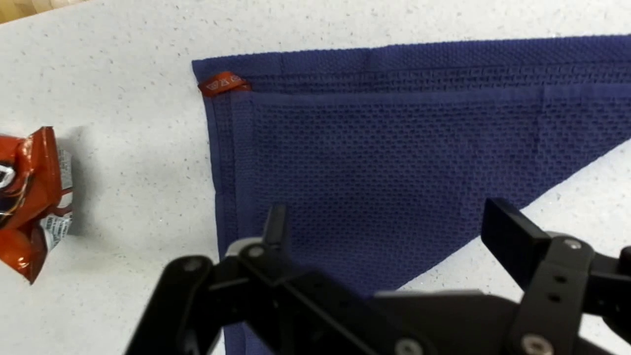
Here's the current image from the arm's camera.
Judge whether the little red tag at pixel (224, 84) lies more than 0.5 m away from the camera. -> No
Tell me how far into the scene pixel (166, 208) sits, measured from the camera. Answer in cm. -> 31.9 cm, roughly.
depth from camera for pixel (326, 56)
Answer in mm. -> About 252 mm.
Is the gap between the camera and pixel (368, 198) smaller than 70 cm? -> Yes
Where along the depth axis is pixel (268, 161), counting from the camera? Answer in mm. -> Estimated at 285 mm.
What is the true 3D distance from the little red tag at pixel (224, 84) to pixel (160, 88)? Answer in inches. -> Roughly 2.3 in.
